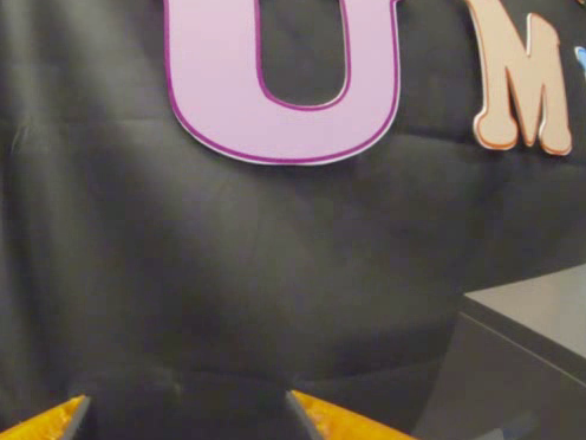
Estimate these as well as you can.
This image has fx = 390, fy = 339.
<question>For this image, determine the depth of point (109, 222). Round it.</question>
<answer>Point (109, 222) sits about 39 cm away.</answer>
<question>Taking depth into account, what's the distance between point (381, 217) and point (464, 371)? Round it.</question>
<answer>It comes to 26 cm.</answer>
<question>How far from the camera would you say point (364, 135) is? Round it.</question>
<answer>44 cm from the camera.</answer>
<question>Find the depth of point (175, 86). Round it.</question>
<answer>Around 38 cm.</answer>
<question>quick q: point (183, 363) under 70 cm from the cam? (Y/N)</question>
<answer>Y</answer>
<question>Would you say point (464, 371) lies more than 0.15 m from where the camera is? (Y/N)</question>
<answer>Y</answer>
